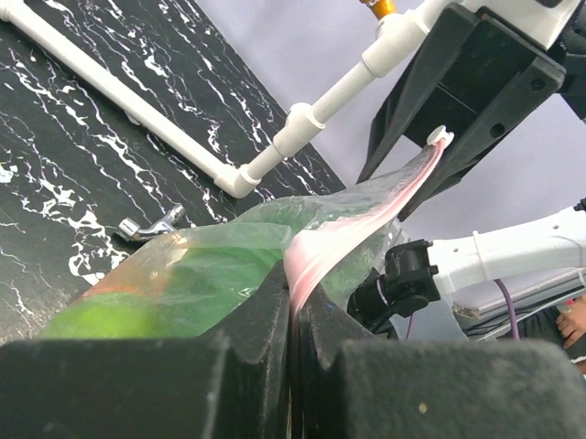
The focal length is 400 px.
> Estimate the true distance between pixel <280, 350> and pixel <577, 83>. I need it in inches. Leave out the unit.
13.4
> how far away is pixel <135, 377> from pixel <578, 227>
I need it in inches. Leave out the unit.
22.0
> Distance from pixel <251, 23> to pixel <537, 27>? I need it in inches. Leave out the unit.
27.3
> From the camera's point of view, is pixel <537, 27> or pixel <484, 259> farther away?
pixel <484, 259>
